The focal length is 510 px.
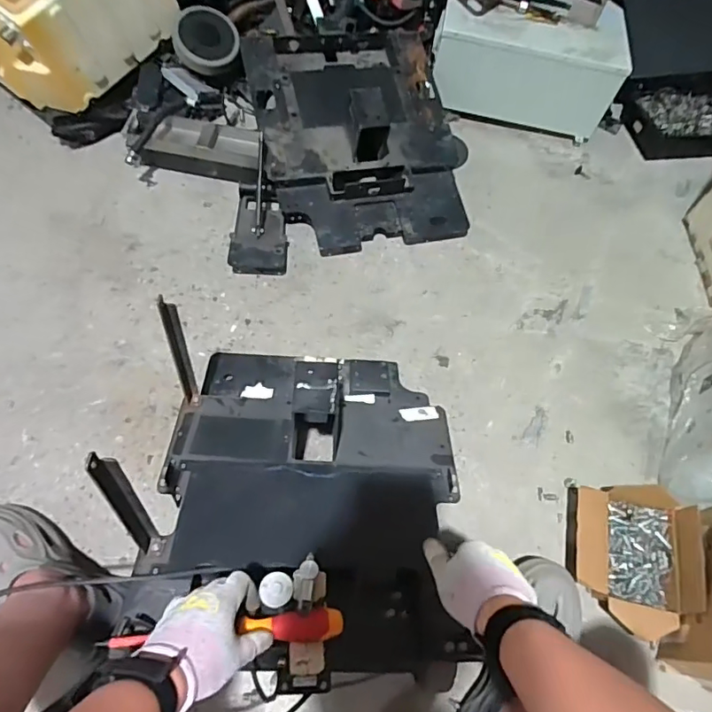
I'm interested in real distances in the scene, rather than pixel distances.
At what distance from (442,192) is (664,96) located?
67.3cm

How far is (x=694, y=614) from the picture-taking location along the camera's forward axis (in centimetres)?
72.9

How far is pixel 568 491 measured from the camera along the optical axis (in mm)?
875

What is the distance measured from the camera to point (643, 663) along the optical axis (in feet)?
2.49

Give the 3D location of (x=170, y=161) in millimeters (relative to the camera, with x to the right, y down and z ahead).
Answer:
(-401, -420, 1095)

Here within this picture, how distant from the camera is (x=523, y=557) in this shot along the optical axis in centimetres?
79.3

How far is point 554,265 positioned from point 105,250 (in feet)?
3.14

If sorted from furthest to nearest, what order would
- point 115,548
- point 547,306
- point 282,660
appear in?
1. point 547,306
2. point 115,548
3. point 282,660

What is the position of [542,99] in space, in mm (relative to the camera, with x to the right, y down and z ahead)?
(428, -589, 1162)

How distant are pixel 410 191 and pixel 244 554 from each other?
79.3 cm

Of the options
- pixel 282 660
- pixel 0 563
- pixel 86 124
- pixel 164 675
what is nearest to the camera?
pixel 164 675

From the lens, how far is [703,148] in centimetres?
126.6

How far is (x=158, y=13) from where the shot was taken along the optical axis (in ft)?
3.88

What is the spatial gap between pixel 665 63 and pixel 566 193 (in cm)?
45.4

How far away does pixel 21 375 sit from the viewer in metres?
0.90

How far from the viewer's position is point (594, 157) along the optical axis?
4.126ft

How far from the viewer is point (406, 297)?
104.1 centimetres

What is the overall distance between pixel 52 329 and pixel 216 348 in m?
0.31

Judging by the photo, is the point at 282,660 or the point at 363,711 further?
the point at 363,711

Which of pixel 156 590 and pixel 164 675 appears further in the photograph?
pixel 156 590

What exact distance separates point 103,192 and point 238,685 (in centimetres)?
100.6

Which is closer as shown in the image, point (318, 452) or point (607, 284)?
point (318, 452)

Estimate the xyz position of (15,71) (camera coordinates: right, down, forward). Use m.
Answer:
(-0.763, -0.638, 1.135)
